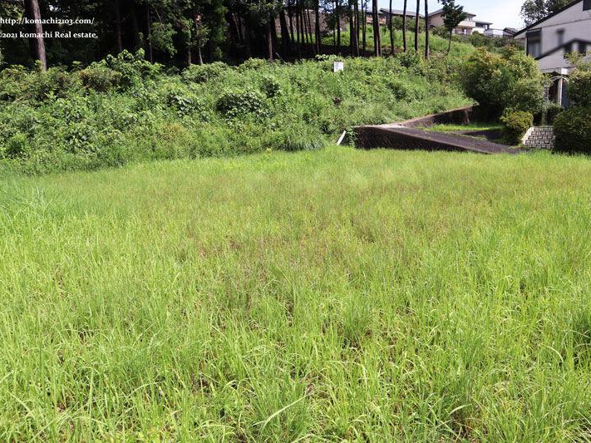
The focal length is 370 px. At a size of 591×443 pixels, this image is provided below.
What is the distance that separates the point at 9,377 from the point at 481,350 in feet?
7.32

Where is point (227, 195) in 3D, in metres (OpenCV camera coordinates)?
(-1.03, -0.39, 5.69)

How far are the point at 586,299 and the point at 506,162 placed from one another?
21.5ft

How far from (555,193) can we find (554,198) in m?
0.29

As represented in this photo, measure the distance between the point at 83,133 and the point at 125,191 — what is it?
17.6ft

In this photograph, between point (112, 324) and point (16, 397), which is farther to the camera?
point (112, 324)

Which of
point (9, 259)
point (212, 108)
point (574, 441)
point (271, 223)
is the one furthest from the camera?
point (212, 108)

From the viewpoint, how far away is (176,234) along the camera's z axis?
3.87 metres

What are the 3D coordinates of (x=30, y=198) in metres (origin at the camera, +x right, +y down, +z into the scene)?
(-3.46, -0.30, 4.95)

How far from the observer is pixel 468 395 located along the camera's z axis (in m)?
1.59

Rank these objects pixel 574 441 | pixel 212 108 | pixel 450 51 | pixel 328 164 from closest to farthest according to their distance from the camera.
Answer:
pixel 574 441 → pixel 328 164 → pixel 212 108 → pixel 450 51

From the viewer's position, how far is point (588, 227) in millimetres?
3446

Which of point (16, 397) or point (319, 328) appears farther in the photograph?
point (319, 328)

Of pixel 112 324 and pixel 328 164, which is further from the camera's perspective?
pixel 328 164

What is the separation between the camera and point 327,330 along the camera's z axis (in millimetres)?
2067

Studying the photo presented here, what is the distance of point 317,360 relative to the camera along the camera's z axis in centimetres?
185

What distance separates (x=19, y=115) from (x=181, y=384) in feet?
38.3

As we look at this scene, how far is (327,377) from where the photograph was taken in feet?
5.74

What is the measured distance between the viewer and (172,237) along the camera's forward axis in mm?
3770

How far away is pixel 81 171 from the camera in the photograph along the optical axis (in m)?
8.82

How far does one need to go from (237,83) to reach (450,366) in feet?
52.2

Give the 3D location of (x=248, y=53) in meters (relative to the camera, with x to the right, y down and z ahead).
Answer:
(-4.95, -17.59, 39.29)

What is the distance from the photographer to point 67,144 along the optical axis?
32.3 ft
